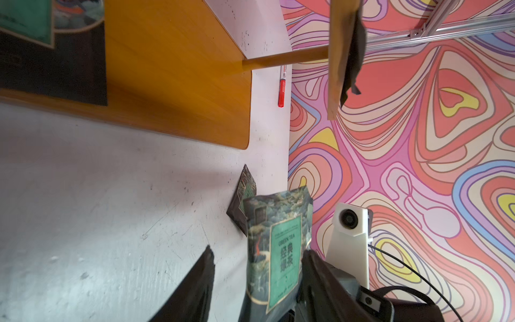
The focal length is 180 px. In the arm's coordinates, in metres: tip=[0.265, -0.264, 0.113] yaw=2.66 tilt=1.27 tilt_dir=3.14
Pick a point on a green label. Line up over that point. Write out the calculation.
Green label: at (287, 230)
Going straight down, the gripper lands at: (255, 259)
Error right in the image ≈ 0.025 m
Error up in the image ≈ 0.006 m
Image right, in the arm's axes = (cos(yaw), sin(yaw)) = (cos(2.66), sin(2.66)) = (-0.886, 0.463)
Image up, in the arm's axes = (-sin(yaw), cos(yaw)) = (-0.463, -0.886)
Move = error right * image right + error up * image up = 0.025 * (-0.886, 0.463) + 0.006 * (-0.463, -0.886) = (-0.025, 0.006) m
Goal = tip + move = (0.265, -0.264) + (-0.025, 0.006) = (0.240, -0.258) m
Length of the move = sqrt((-0.025)^2 + 0.006^2) = 0.026 m
Lined up before the move (within 0.02 m)? 0.026 >= 0.02, so no
